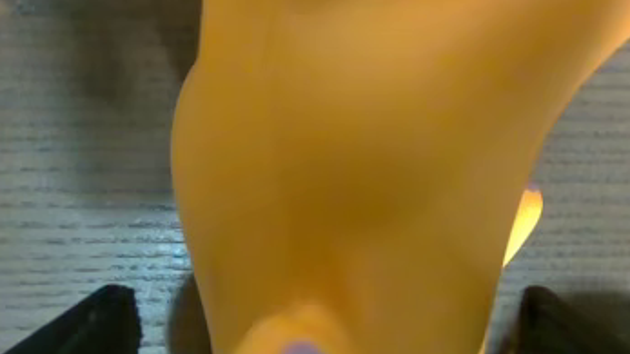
The estimated depth of the orange plastic toy @ (389,73) from the camera is 7.4 cm.
For a straight-on approach to the orange plastic toy @ (389,73), shift the end effector 1.0 cm right and 4.4 cm up.
